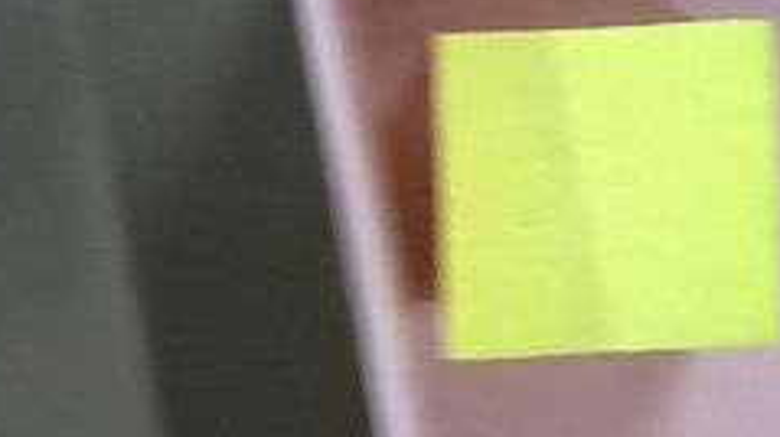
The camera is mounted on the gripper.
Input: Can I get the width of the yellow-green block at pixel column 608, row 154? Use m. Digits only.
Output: 0.064
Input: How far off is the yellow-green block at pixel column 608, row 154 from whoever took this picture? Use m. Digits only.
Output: 0.284
